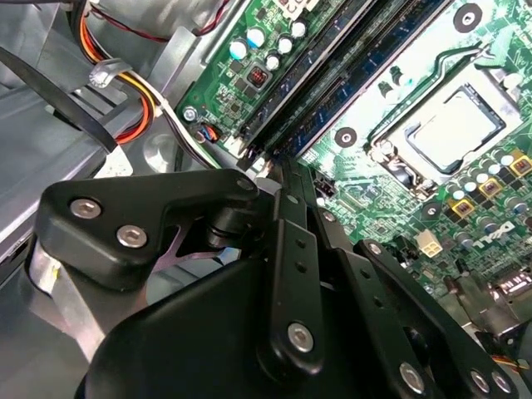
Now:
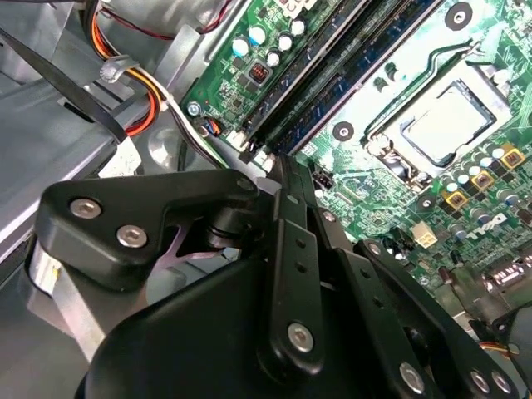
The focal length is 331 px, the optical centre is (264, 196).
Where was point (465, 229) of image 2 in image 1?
[472, 237]
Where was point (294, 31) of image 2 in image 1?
[295, 33]
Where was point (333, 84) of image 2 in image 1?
[336, 88]
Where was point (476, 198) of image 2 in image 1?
[483, 206]
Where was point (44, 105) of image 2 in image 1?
[28, 113]
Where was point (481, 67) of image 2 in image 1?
[491, 71]
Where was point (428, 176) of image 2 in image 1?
[434, 183]
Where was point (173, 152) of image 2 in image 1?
[169, 158]
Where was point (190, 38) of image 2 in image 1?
[186, 40]
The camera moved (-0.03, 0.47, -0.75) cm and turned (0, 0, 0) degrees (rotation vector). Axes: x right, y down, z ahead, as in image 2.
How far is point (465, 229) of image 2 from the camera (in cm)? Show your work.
Match in image 1: (472, 237)
Lens distortion: small
Corrected for the turn = (472, 237) rotated by (0, 0, 0) degrees = (472, 237)
Shift in y = 237 - 229 = 8 px, too small to triangulate
Estimated depth ≈ 22.0 cm
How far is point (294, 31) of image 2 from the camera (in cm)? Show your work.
Match in image 1: (295, 33)
Lens distortion: small
Corrected for the turn = (295, 33) rotated by (0, 0, 0) degrees = (295, 33)
Shift in y = 33 - 31 = 2 px, too small to triangulate
Estimated depth ≈ 15.1 cm
